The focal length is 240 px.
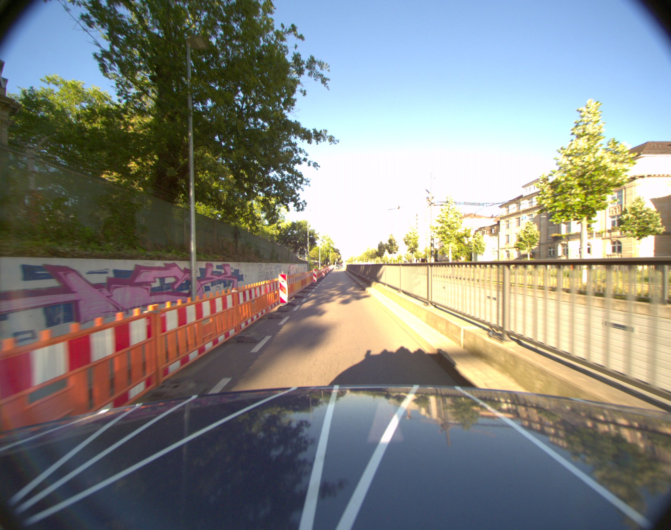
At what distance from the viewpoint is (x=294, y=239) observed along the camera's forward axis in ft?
258

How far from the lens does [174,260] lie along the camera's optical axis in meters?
7.53

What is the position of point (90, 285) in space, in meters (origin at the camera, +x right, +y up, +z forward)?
(-4.86, -0.35, 4.66)

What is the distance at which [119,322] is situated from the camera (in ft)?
17.3

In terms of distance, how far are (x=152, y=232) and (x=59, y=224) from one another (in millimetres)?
2758

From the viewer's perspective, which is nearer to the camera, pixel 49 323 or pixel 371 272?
pixel 49 323

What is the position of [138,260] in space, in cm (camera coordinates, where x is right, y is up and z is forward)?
(-517, 17, 615)

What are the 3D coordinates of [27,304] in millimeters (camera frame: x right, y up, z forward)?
(-4875, -573, 3708)

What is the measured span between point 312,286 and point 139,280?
40.9 feet

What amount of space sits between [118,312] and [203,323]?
2920 millimetres

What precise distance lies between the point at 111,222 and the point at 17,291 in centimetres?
401

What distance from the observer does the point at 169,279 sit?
684 centimetres

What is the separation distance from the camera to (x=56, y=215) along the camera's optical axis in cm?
552

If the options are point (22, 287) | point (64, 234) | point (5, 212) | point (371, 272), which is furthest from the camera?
point (371, 272)

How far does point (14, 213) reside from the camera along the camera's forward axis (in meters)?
4.82

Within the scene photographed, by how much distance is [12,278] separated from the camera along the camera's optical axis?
3.54 m

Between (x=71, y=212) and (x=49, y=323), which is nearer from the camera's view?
(x=49, y=323)

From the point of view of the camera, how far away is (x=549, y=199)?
8.43 m

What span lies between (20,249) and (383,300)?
9.48 meters

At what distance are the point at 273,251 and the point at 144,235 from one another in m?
15.4

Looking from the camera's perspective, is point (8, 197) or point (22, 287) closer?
point (22, 287)

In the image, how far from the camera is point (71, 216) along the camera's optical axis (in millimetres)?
5858

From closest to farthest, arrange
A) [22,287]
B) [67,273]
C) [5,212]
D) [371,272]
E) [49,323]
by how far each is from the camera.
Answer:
1. [22,287]
2. [49,323]
3. [67,273]
4. [5,212]
5. [371,272]
